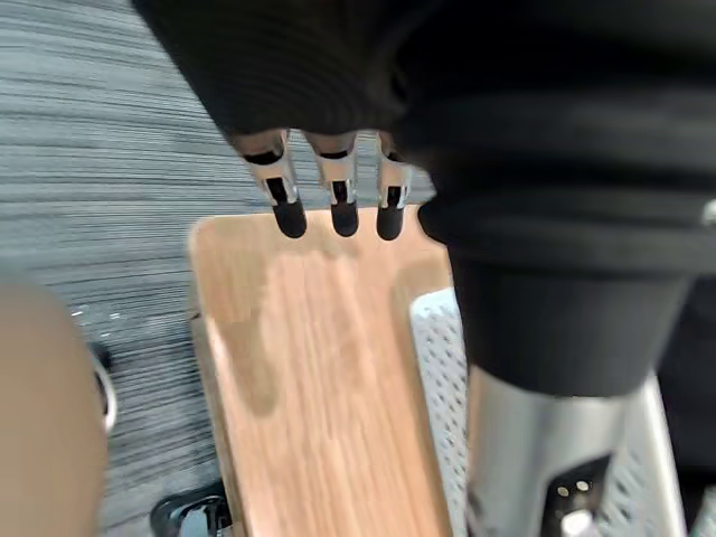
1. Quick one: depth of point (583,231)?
Roughly 2.0 in
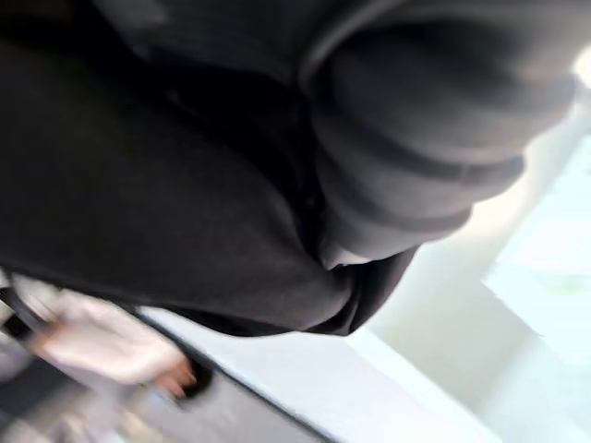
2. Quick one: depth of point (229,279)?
Roughly 3.4 in
